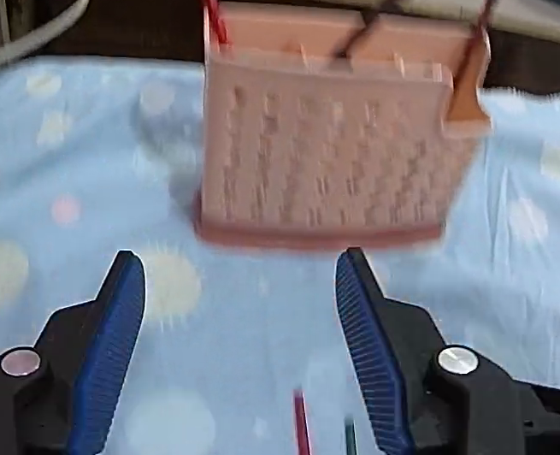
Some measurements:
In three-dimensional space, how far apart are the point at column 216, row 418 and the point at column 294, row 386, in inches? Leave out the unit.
1.9
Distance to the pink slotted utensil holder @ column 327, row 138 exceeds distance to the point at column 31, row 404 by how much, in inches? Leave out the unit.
8.9
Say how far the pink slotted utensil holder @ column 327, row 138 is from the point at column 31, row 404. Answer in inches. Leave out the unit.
9.8
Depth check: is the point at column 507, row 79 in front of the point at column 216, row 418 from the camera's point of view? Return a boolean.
false
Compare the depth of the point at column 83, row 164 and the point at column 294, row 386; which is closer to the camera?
point at column 294, row 386
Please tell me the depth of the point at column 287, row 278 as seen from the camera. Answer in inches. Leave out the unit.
13.7
